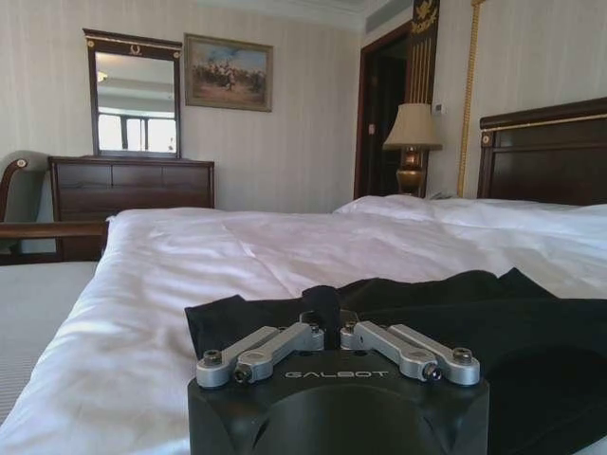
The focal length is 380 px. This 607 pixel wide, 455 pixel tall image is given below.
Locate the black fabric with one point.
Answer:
(454,302)

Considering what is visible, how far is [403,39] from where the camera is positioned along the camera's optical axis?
129.44 inches

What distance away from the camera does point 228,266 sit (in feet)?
2.244

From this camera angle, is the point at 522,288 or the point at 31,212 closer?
the point at 522,288

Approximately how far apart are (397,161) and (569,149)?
83.51 inches

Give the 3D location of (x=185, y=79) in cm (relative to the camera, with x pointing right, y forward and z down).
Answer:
(-106.2, 328.4, -135.9)

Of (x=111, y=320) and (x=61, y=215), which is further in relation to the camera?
(x=61, y=215)

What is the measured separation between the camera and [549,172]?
203.5 cm

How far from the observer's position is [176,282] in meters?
0.603

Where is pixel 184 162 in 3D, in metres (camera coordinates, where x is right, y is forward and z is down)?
(-0.959, 2.955, -0.558)

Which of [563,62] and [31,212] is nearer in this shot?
[563,62]

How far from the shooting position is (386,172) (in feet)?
13.046

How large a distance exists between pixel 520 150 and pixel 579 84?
16.37 inches

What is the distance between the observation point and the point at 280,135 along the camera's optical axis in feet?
12.101

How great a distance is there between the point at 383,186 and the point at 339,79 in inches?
47.16

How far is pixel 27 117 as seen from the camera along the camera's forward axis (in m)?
2.920

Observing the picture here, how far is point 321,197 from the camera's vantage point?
3953 mm

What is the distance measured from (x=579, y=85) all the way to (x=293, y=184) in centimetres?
245.8
